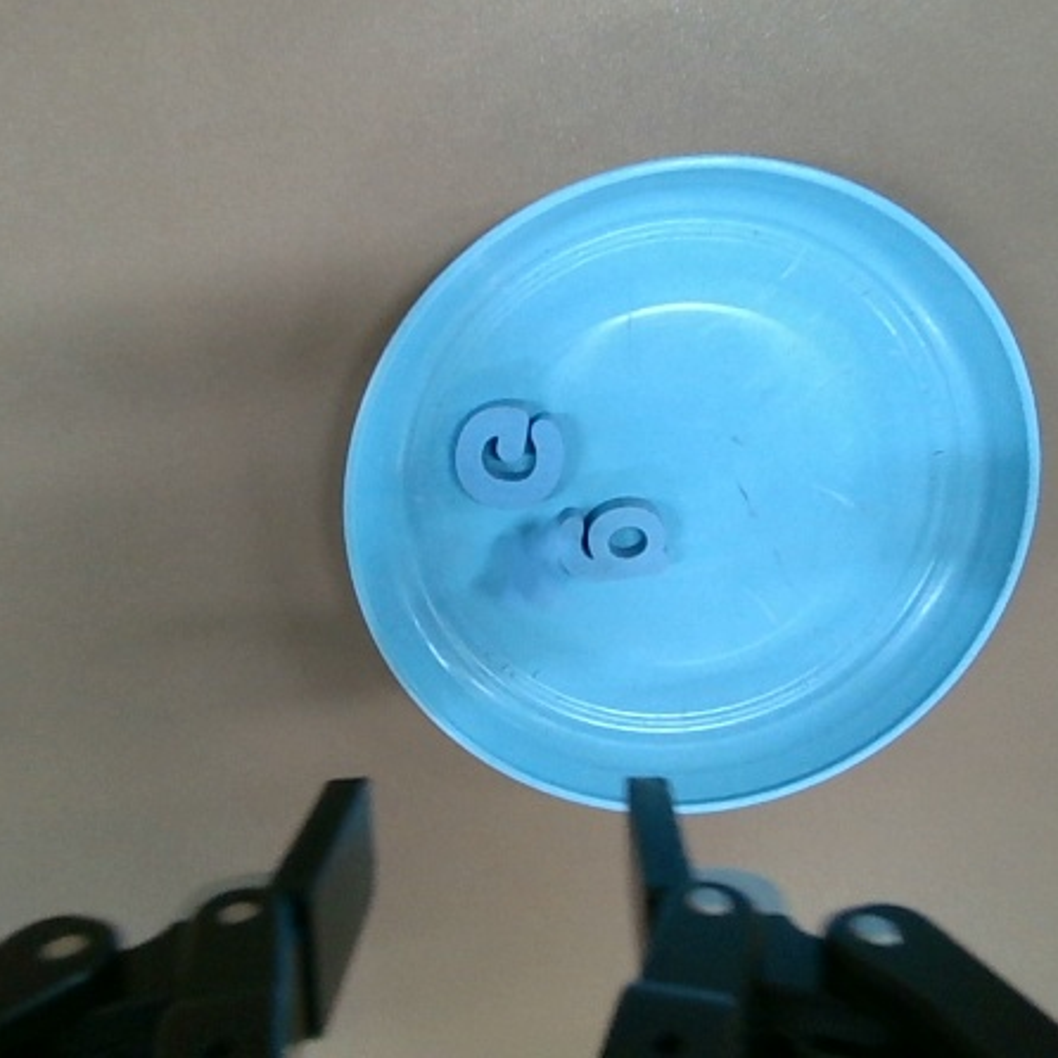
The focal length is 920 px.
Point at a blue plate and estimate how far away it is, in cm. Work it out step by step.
Pixel: (859, 394)
Edge pixels: (345, 485), (1037, 485)
Size in the image = 1037 - 345 = 692 px
Physical size ≈ 19.5 cm
Distance = focal length × physical size / size in the image = 920 × 19.5 / 692 = 25.9 cm
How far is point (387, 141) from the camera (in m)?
0.246
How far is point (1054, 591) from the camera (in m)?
0.301
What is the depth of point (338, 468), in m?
0.275
